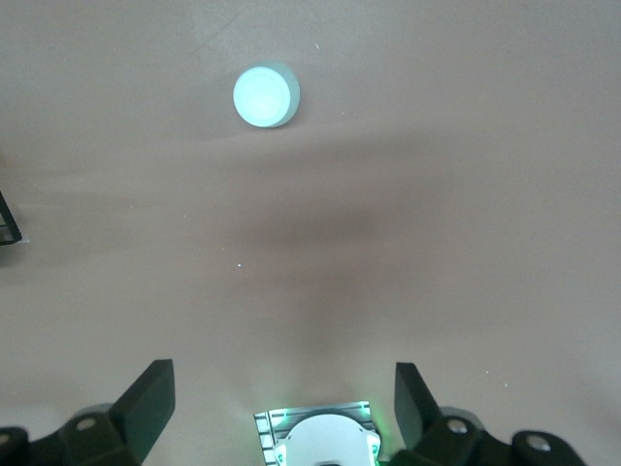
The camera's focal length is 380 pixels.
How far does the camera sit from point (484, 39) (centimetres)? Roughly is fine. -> 43 cm.
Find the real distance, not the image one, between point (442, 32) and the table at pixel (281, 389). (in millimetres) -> 567 mm.
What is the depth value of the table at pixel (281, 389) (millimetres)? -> 628 mm.
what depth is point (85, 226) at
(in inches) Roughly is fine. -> 20 in.
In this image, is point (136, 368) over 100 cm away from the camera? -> No.
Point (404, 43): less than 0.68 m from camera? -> Yes.
